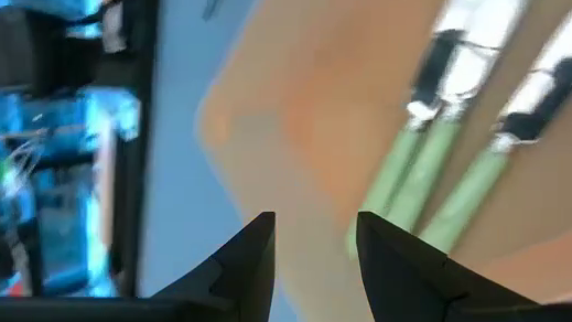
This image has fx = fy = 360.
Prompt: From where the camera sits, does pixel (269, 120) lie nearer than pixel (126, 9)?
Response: Yes.

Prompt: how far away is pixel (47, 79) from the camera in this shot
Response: 33.2 centimeters.

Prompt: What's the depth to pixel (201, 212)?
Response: 39.3 centimeters.

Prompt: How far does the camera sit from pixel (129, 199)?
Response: 49.7 centimeters.

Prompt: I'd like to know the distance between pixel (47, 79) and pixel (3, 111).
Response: 227.5 centimeters.

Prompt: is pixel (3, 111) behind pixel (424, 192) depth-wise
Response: Yes.

